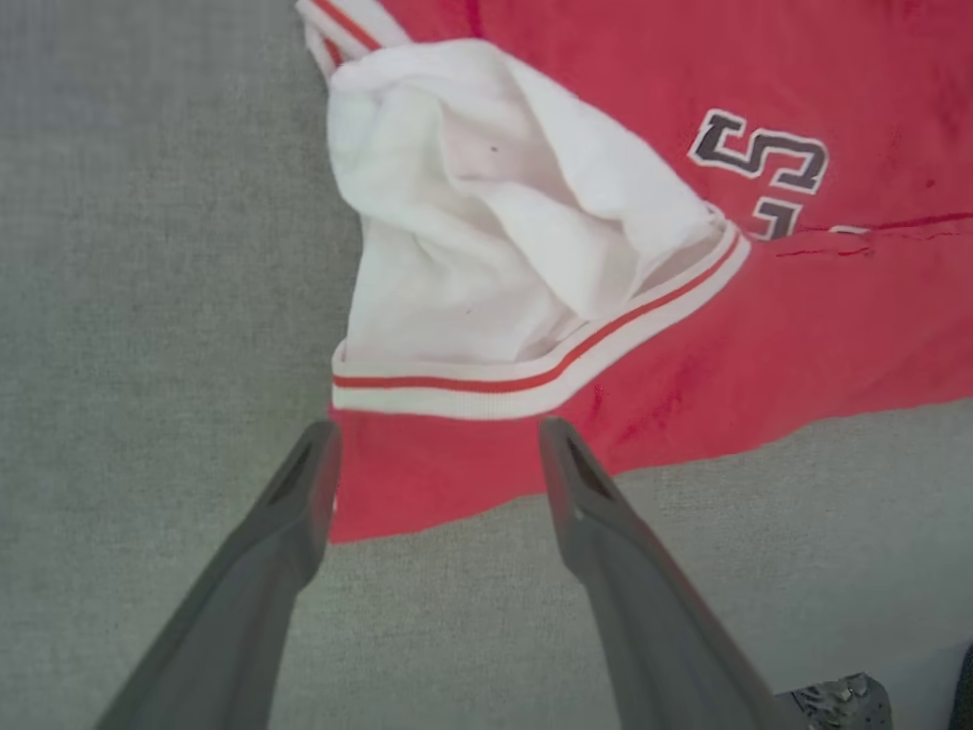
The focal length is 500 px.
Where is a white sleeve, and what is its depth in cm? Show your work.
Location: (489, 203)
Opposite edges: (353, 208), (692, 192)
Size in the image = √((692 − 353)² + (208 − 192)²) = 339 px
Actual size ≈ 10.3 cm
Depth = focal length × actual size / size in the image = 500 × 10.3 / 339 = 15.2 cm
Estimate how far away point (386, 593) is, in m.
0.184
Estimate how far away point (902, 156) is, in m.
0.217
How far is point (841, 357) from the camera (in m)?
0.191
